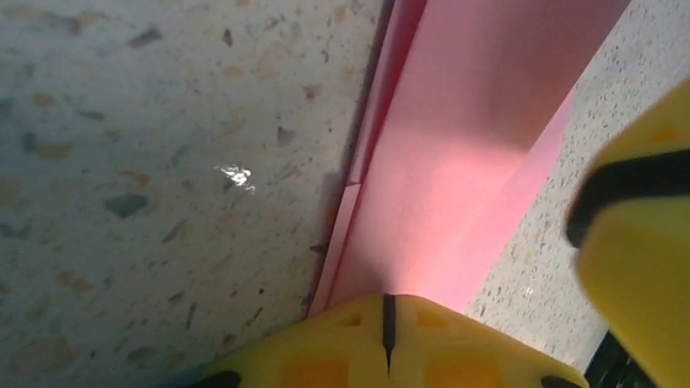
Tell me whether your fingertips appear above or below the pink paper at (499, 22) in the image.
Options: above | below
below
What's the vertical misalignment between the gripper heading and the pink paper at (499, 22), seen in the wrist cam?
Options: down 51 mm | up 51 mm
up 51 mm
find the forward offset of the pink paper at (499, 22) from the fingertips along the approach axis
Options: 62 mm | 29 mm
29 mm
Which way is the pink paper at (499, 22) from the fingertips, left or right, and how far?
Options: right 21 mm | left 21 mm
right 21 mm
